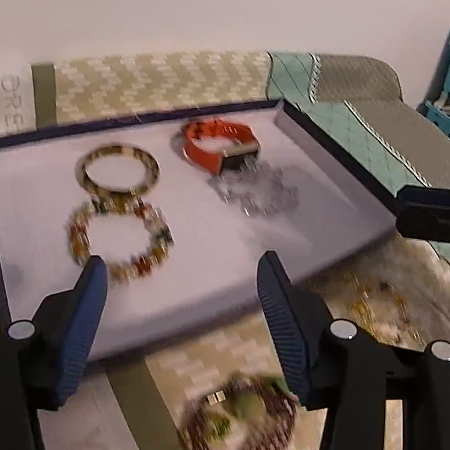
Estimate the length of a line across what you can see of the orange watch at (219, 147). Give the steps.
Real size ~ 6.6 cm
Opposite edges: (183, 147), (259, 147)
Size in the image = 259 - 183 = 76 px
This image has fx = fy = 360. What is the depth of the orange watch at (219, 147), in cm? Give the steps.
Distance from the camera = focal length * real size / size in the image = 360 * 6.6 / 76 = 31.3 cm
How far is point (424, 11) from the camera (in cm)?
55.4
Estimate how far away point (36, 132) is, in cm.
26.4
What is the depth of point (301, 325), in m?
0.079
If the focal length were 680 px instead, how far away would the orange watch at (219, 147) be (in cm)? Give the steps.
Distance from the camera = focal length * real size / size in the image = 680 * 6.6 / 76 = 59.1 cm
